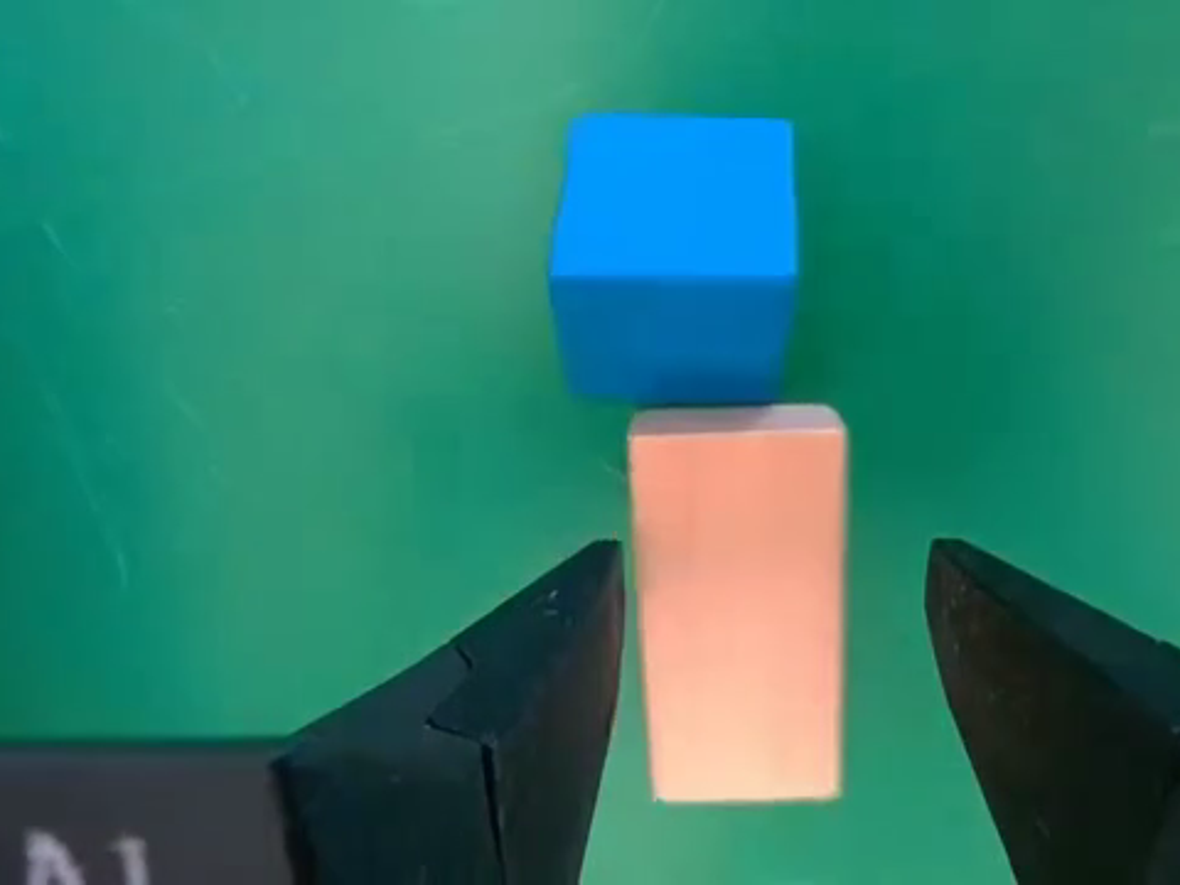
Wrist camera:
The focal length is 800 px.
### Which is further off, the salmon-pink bar at pixel (741, 603) or the blue cube at pixel (674, 254)?
the salmon-pink bar

### How far are the salmon-pink bar at pixel (741, 603) and the blue cube at pixel (674, 254) from each other? Answer in mm. Roughly is fine.
51 mm

### will need to grip the blue cube at pixel (674, 254), how wide is it
Answer in mm. Roughly is fine.
30 mm

